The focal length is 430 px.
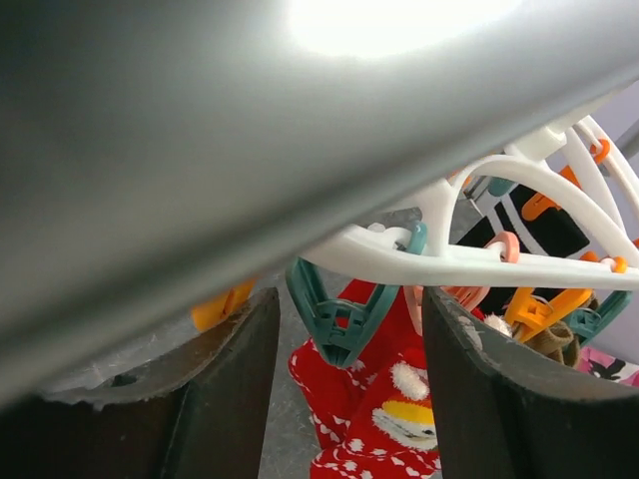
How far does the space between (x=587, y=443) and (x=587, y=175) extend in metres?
0.20

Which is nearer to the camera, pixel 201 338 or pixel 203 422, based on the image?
pixel 203 422

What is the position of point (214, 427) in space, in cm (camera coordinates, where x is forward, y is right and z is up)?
(8.0, -1.9, -3.4)

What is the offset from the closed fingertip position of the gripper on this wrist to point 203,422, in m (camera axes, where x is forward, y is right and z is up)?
(-0.074, -0.030, -0.012)

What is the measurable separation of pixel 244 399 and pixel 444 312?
2.13 inches

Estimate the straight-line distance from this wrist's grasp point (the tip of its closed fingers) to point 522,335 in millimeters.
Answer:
126

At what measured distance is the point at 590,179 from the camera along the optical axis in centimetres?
20.3

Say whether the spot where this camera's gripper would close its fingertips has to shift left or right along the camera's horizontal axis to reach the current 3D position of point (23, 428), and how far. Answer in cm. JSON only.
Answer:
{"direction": "left", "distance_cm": 3.7}

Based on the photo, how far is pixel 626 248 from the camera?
187 millimetres

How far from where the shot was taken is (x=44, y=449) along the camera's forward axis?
4.3 cm

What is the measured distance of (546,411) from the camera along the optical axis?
1.99 inches

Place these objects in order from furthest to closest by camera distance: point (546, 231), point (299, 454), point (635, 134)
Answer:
point (299, 454) > point (635, 134) > point (546, 231)

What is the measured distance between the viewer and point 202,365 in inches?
3.27

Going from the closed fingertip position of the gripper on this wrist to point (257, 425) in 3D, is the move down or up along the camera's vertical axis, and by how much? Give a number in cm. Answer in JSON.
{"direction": "down", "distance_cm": 3.0}

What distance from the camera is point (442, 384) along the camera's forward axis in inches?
4.31

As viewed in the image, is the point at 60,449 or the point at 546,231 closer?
the point at 60,449

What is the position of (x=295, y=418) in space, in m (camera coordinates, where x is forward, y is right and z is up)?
(0.527, -0.029, -0.218)

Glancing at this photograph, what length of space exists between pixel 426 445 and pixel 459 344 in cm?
16.8

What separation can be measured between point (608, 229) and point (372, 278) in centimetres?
13.2

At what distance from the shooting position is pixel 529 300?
0.696 ft

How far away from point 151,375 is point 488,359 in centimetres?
6.2

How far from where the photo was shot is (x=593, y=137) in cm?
21.1

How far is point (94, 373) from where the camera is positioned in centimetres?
50.1

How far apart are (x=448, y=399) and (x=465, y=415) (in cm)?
1.5

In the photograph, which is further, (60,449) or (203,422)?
(203,422)

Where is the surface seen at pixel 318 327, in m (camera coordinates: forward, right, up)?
(0.156, 0.000, -0.032)

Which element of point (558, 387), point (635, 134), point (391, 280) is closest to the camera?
point (558, 387)
